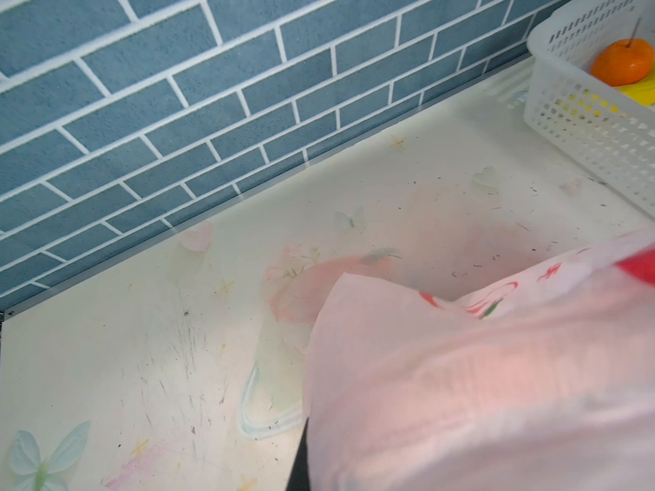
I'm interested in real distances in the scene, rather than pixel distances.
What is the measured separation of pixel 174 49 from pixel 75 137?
0.439 ft

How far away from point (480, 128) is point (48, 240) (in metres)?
0.624

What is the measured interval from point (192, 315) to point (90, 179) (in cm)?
19.1

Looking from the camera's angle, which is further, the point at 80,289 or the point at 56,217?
the point at 80,289

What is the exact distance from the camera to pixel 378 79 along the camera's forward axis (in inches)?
16.50

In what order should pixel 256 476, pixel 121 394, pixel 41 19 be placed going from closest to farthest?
pixel 41 19 < pixel 256 476 < pixel 121 394

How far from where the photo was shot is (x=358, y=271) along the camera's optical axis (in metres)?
0.359

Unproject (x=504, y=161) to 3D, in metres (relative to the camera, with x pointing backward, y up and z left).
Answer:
(-0.410, 0.110, -0.252)

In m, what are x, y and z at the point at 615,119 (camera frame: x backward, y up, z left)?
(-0.326, 0.129, -0.319)

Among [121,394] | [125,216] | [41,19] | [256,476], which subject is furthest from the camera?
[125,216]

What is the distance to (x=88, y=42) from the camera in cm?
24.2

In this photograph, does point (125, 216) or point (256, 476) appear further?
point (125, 216)

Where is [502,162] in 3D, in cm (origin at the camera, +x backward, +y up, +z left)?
(-40.9, 10.8, -24.9)

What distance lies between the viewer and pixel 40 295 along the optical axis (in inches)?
15.83

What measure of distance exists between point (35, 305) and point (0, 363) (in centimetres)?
8.0

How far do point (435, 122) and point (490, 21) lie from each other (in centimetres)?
14.9

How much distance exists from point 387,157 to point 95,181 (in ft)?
1.273

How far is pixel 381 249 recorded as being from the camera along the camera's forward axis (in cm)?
36.9

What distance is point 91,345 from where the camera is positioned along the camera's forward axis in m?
0.354

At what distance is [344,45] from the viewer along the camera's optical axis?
0.357 metres

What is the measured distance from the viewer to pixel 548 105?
386mm

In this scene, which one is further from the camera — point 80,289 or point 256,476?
point 80,289

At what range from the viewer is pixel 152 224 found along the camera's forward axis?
413mm
